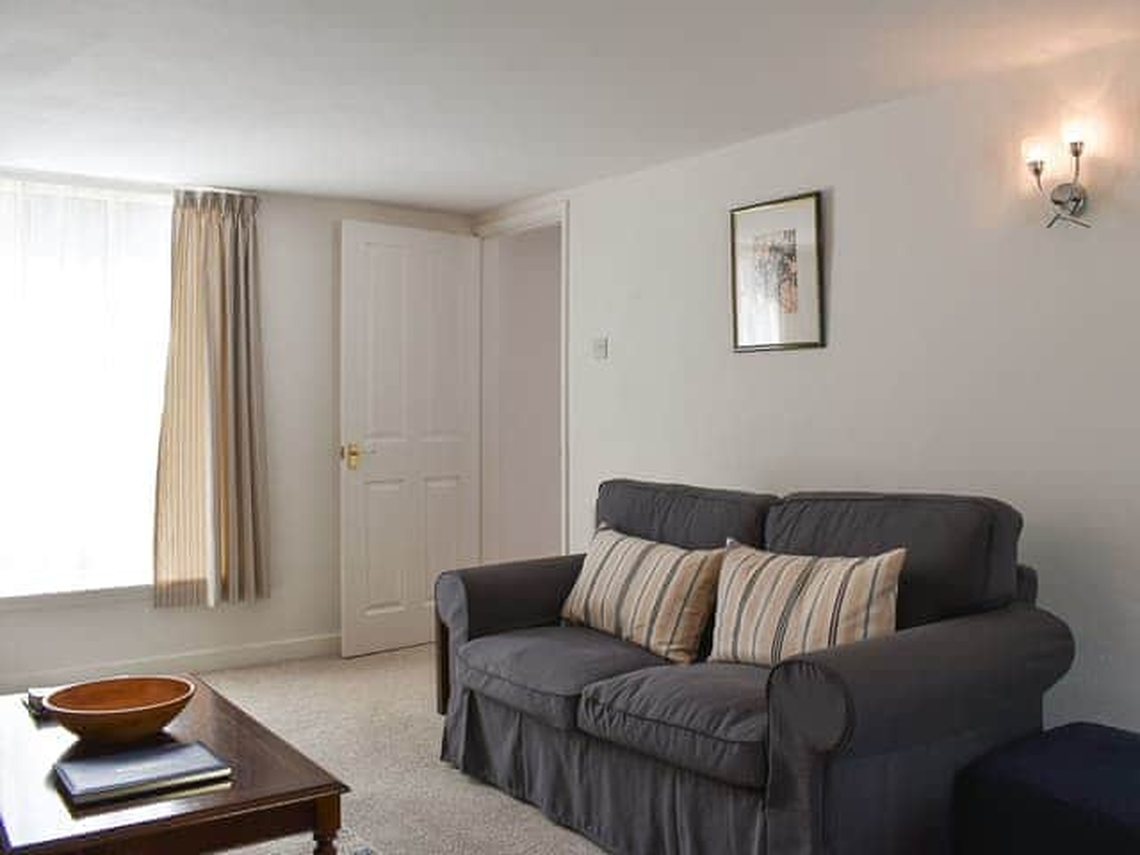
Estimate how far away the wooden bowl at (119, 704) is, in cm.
262.3
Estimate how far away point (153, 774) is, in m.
2.332
